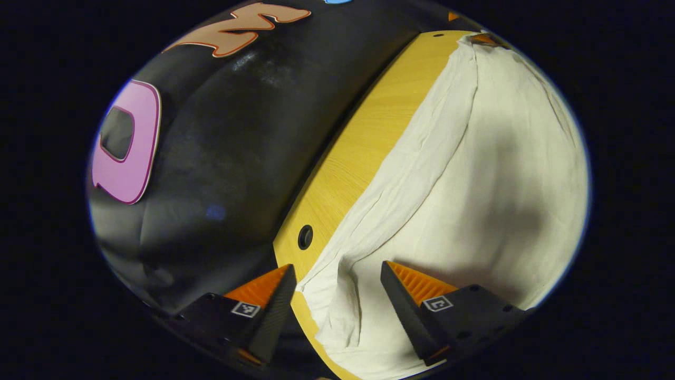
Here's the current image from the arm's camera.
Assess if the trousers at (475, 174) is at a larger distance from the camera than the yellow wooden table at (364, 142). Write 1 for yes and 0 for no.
0
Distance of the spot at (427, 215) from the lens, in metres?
0.152m
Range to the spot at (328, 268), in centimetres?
22.5cm
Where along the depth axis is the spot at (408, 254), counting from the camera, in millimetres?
150mm
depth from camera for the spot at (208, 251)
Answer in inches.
10.9in
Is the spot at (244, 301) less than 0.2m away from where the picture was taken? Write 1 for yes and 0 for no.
1
